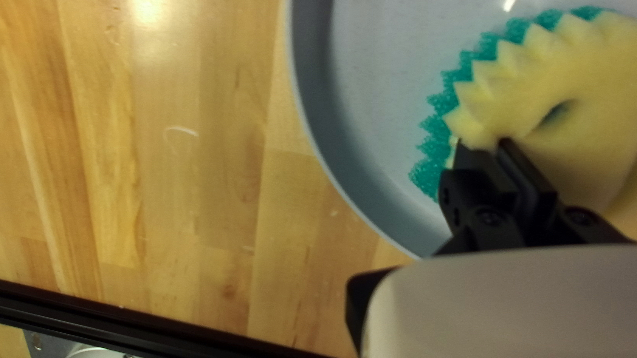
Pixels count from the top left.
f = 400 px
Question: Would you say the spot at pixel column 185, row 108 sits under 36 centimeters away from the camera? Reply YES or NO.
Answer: YES

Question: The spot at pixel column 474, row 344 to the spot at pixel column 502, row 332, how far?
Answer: 0.5 centimeters

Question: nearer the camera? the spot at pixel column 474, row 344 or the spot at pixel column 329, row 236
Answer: The spot at pixel column 474, row 344

